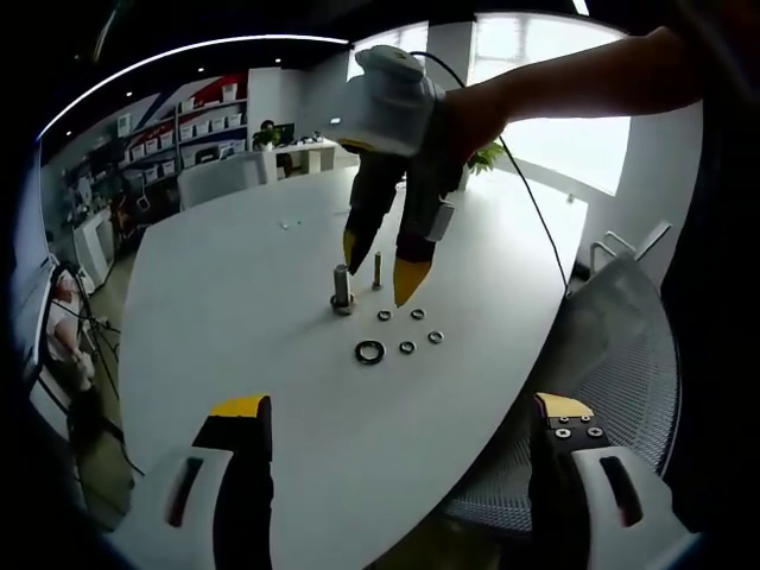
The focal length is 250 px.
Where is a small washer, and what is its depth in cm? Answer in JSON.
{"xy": [362, 344], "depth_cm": 30.2}
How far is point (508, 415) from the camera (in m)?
0.233
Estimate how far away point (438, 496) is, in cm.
16.2
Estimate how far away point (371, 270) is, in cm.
43.8
